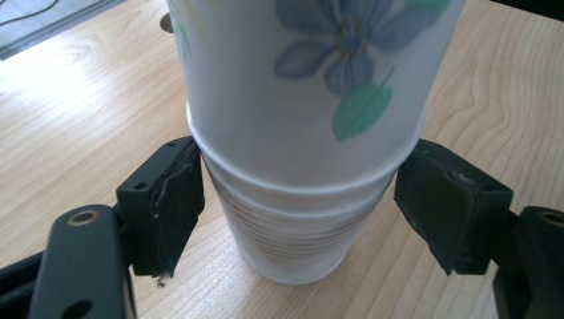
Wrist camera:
Depth to the surface at (157, 87), please. Answer in mm.
=> 255 millimetres
Depth to the surface at (462, 71), please. Answer in mm.
=> 269 millimetres
Depth to the surface at (286, 166), please. Answer in mm.
=> 63 millimetres
Depth to the surface at (544, 165), please. Answer in mm.
=> 211 millimetres
Depth to the surface at (471, 152), please. Answer in mm.
=> 217 millimetres
Depth to the surface at (539, 65), please. Answer in mm.
=> 274 millimetres
what depth is the surface at (508, 221) at
Answer in mm.
=> 71 millimetres
